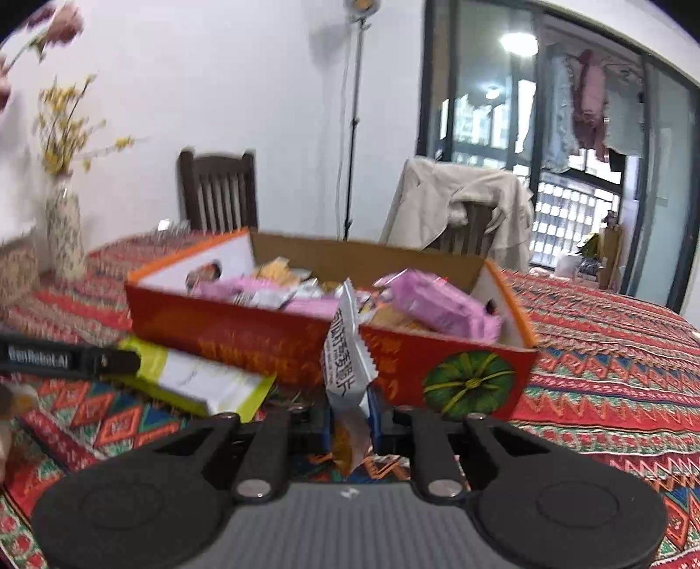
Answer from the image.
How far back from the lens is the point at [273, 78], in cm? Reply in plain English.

The camera sees the point at [273, 78] at a depth of 110.8 cm.

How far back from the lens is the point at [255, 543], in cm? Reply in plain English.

The camera sees the point at [255, 543] at a depth of 4.1 cm.

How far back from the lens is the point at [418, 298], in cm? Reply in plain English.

The camera sees the point at [418, 298] at a depth of 21.5 cm.

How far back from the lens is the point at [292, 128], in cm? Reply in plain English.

The camera sees the point at [292, 128] at a depth of 139.5 cm.

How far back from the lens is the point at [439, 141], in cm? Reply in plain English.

The camera sees the point at [439, 141] at a depth of 171.0 cm.

